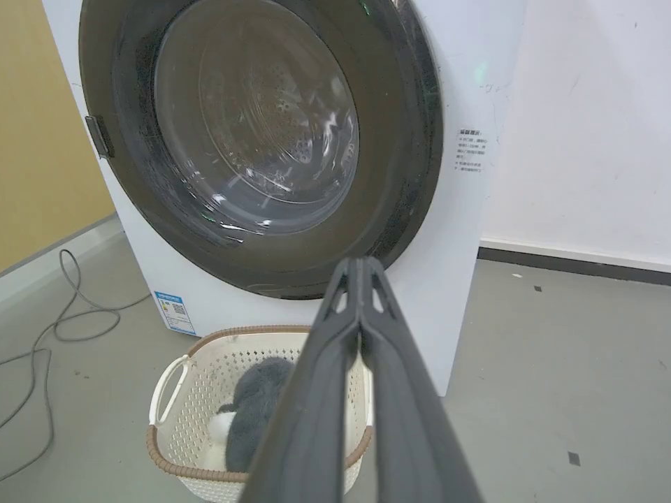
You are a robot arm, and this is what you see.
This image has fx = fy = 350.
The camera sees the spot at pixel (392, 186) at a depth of 383 mm.
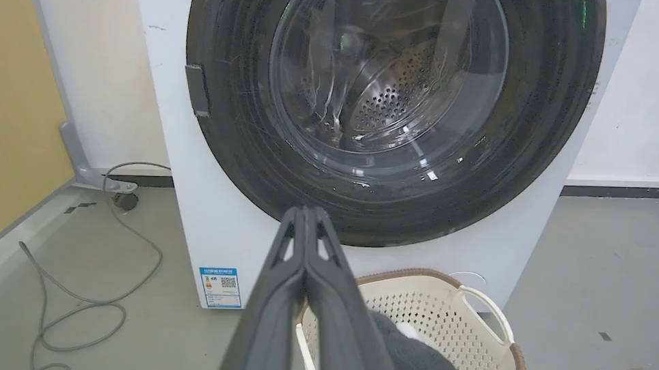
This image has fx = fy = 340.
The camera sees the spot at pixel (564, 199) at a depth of 1144 mm.
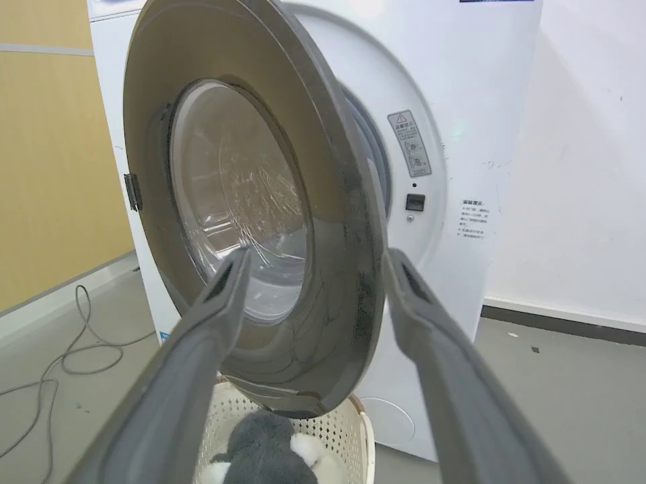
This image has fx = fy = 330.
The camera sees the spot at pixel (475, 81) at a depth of 338 mm.
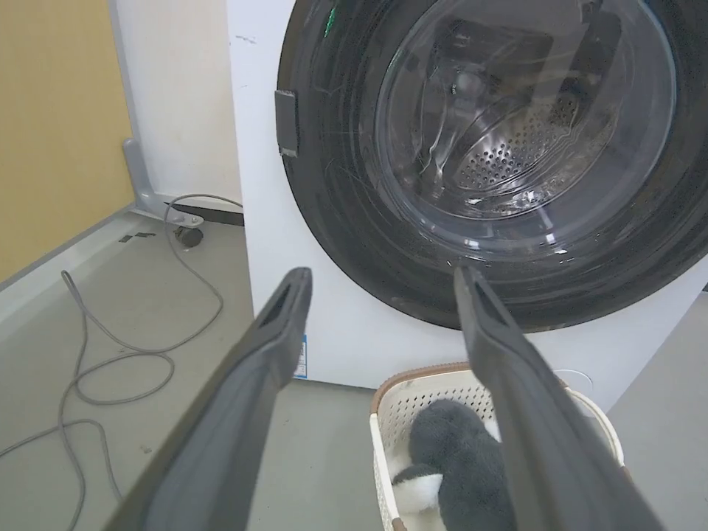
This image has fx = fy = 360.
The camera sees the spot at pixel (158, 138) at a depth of 1024 mm.
